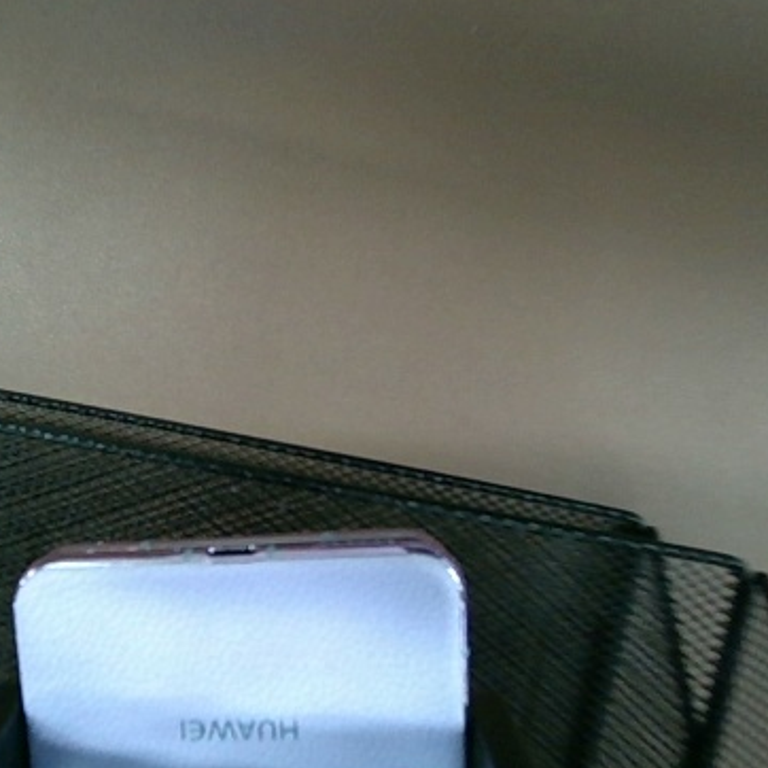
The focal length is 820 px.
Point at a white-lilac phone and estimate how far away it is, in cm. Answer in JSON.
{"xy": [240, 724], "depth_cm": 13.3}
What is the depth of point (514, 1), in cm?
25.8
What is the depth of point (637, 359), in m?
0.268
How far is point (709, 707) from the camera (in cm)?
21.4
